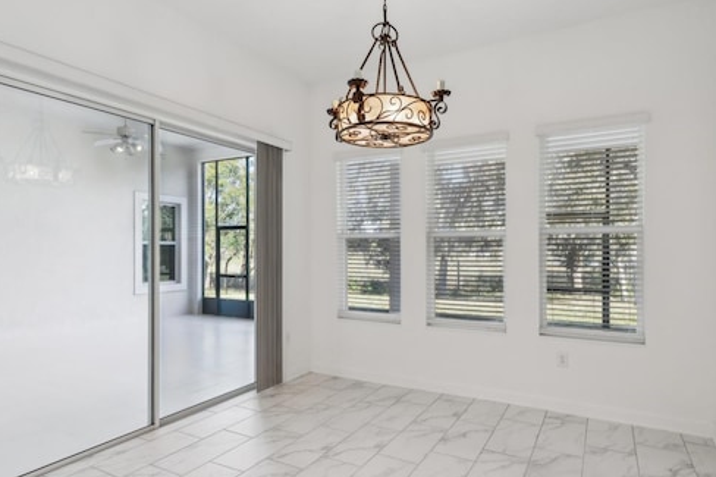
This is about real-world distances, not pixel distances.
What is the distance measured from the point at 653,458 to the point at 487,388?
1.36 metres

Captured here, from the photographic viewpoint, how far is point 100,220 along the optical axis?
3101 millimetres

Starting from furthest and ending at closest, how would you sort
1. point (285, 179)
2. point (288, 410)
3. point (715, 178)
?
point (285, 179)
point (288, 410)
point (715, 178)

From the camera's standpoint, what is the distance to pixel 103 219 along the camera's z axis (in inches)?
123

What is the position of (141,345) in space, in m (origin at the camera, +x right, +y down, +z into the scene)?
(-1.54, 0.77, 3.36)

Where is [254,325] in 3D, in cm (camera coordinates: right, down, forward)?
(-94, 79, 427)

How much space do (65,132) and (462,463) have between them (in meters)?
3.16

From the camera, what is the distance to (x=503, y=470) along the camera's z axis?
107 inches

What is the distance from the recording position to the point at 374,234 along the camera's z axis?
465cm

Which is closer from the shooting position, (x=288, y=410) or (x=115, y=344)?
(x=115, y=344)

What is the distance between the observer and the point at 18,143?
8.81 feet

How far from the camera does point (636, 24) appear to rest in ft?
11.5

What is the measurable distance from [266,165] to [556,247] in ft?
8.68

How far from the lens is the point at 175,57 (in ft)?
11.5

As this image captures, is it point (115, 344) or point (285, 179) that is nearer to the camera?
point (115, 344)

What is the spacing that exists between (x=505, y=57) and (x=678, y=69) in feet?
4.17

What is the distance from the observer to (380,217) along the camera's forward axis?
4628 millimetres

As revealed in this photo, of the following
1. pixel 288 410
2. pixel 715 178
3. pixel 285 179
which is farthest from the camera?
pixel 285 179

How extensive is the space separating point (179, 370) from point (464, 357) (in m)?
2.39

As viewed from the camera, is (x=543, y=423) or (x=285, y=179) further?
(x=285, y=179)

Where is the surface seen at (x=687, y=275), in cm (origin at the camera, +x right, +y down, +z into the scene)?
(234, 26, 329)

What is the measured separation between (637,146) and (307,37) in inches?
108

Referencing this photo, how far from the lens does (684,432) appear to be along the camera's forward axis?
3236 mm
